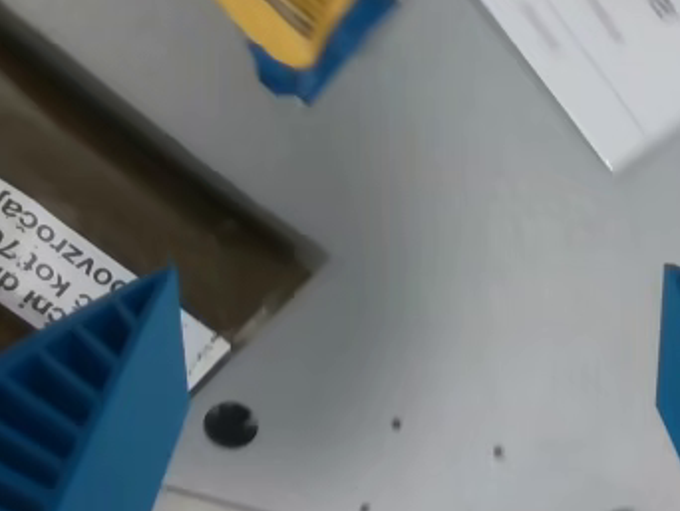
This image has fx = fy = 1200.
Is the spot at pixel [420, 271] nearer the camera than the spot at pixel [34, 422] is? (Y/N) N
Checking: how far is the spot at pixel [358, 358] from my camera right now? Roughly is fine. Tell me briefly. Close to 39 cm.
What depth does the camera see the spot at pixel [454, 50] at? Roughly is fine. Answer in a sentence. It's about 35 cm away.
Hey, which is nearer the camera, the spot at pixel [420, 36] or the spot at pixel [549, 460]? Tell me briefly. The spot at pixel [420, 36].
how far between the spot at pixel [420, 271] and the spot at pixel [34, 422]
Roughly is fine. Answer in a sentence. The distance is about 26 cm.
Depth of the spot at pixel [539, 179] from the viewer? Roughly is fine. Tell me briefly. Around 36 cm.
